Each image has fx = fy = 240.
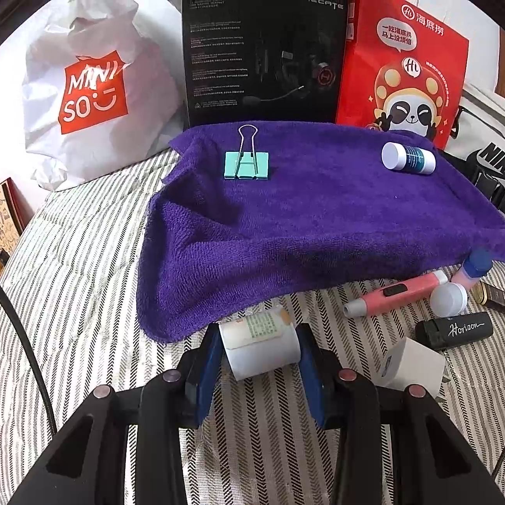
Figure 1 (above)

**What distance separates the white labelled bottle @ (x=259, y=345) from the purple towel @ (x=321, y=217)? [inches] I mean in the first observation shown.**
4.8

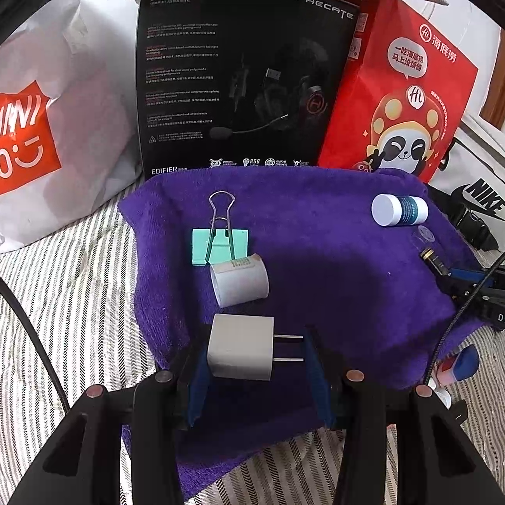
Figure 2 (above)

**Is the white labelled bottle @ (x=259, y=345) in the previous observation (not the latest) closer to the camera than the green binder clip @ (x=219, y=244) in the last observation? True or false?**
true

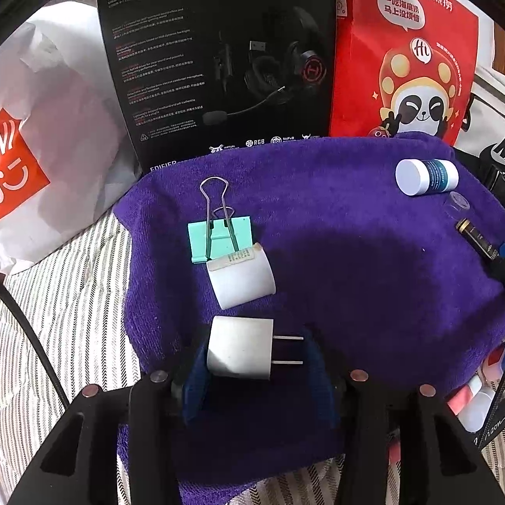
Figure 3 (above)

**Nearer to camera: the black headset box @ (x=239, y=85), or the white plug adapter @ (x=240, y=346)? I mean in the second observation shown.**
white plug adapter

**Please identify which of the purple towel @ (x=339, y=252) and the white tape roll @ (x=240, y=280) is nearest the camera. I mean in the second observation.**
white tape roll

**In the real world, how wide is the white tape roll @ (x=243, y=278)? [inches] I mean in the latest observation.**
1.2

